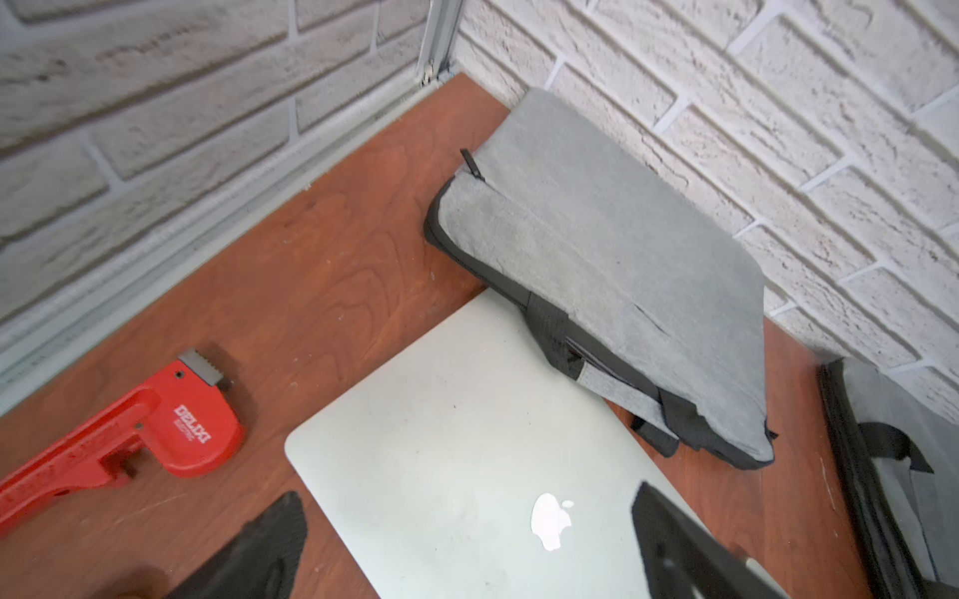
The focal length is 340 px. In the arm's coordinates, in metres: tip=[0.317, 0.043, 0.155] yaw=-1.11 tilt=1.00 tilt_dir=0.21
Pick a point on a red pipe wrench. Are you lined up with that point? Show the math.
Red pipe wrench: pixel (119, 430)
Where the gripper would land if lowered straight down: (394, 495)
Offset right in the image ≈ -0.148 m
Offset up in the image ≈ 0.028 m
Image right, in the arm's axes = (cos(yaw), sin(yaw)) = (cos(-1.11), sin(-1.11)) = (0.445, -0.896)
Image up, in the arm's axes = (-sin(yaw), cos(yaw)) = (0.896, 0.445)
Move = offset right · image right + offset up · image up = -0.148 · (0.445, -0.896) + 0.028 · (0.896, 0.445) = (-0.041, 0.145) m
New position = tip + move = (0.317, 0.043) + (-0.041, 0.145) = (0.276, 0.188) m
Distance to move = √((-0.041)² + 0.145²) = 0.151 m
Lined up (within 0.02 m)? 0.151 ≥ 0.02, so no
